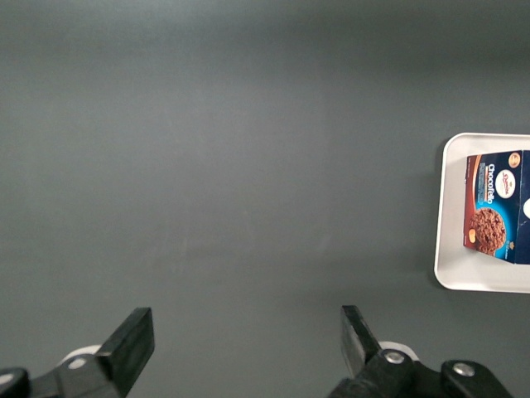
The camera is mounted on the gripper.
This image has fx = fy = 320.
Let me know the depth of the box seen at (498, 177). I need it in centimetres. No need to be exact.
=> Roughly 45 centimeters from the viewpoint.
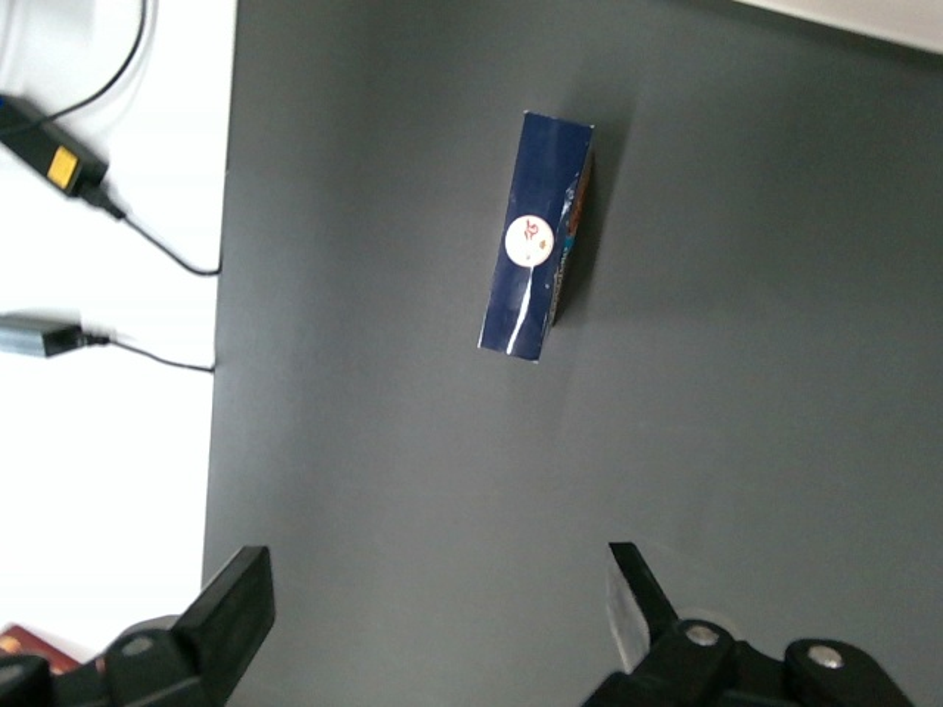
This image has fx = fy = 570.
Let me know the depth of the blue box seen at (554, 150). I need it in centimetres. No need to be exact.
=> Roughly 33 centimeters from the viewpoint.
